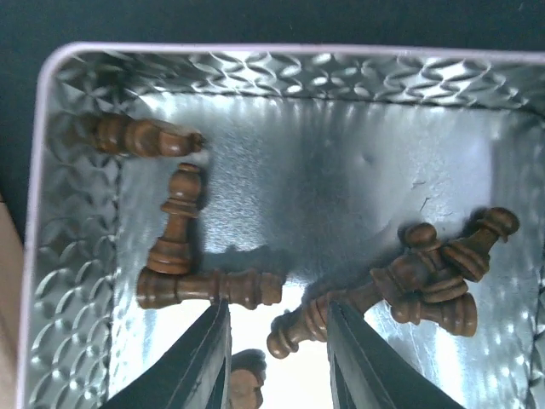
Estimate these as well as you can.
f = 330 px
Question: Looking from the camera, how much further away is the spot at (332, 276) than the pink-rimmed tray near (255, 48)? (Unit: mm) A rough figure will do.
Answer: Around 45mm

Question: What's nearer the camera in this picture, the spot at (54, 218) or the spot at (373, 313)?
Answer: The spot at (54, 218)

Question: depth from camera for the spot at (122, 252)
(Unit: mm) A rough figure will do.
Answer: Around 146mm

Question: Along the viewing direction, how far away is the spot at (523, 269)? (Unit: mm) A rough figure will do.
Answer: Around 125mm

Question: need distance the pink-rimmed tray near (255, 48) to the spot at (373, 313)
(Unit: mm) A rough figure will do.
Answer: Around 107mm

